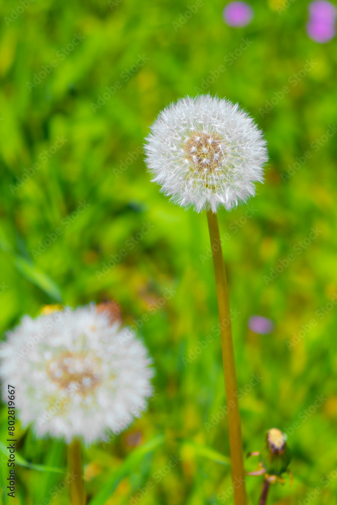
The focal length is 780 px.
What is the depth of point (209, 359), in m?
0.427
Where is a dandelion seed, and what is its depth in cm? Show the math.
Position in the image: (205, 153)
Edges: (151, 128), (262, 180)
Size in the image = sqrt((262 - 151)^2 + (180 - 128)^2) = 123 px
Physical size: about 4.5 cm
Distance from the camera = focal length * physical size / size in the image = 780 * 4.5 / 123 = 28.5 cm
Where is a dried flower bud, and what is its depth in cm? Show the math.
Position in the image: (275, 452)
Edges: (275, 474), (276, 427)
Size in the image = sqrt((276 - 275)^2 + (474 - 427)^2) = 47 px
Physical size: about 1.8 cm
Distance from the camera = focal length * physical size / size in the image = 780 * 1.8 / 47 = 29.9 cm
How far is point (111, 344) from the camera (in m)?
0.288
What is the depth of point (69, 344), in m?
0.283
